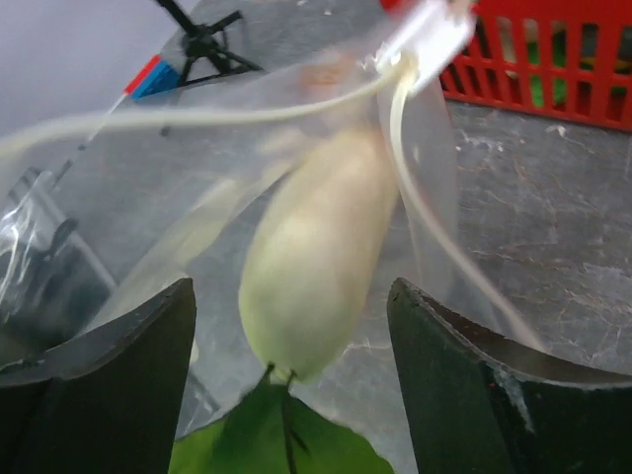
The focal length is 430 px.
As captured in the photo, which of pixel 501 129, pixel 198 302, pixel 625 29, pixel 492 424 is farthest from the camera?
pixel 198 302

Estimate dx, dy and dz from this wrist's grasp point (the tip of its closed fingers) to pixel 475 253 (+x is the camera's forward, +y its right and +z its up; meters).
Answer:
(0.165, 0.124, 0.005)

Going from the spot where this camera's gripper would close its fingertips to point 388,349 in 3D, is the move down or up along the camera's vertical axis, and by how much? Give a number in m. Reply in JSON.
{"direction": "down", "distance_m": 0.064}

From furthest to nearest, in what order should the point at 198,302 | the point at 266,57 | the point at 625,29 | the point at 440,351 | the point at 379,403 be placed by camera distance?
the point at 266,57 > the point at 198,302 > the point at 379,403 > the point at 625,29 > the point at 440,351

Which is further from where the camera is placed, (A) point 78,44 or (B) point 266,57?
(A) point 78,44

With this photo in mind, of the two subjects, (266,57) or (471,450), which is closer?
(471,450)

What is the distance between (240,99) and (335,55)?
11.5cm

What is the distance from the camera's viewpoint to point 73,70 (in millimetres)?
603

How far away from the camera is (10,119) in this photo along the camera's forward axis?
1.891 ft

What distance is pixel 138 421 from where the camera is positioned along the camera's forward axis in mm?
92

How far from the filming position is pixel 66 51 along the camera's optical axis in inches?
23.02

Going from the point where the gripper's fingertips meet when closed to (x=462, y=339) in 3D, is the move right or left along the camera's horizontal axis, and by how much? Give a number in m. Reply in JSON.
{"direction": "right", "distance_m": 0.040}

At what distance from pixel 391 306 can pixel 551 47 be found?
0.676 feet

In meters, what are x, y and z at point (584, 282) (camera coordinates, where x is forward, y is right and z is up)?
(0.279, 0.171, -0.029)

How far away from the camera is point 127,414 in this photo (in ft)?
0.28

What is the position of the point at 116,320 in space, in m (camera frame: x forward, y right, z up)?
(0.102, -0.049, -0.020)

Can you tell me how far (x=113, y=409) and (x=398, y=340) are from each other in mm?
85

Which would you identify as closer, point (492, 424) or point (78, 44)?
point (492, 424)

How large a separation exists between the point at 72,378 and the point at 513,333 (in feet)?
0.91

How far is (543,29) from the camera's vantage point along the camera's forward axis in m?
0.24

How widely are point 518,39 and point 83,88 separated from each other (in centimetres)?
60.7

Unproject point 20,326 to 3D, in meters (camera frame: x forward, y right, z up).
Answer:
(0.088, -0.064, -0.019)

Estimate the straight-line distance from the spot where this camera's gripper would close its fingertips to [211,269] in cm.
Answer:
27.5

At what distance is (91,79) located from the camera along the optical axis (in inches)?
24.70

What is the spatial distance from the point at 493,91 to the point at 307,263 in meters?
0.25

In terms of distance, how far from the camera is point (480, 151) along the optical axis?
34.1 cm

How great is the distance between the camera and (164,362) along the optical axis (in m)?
0.11
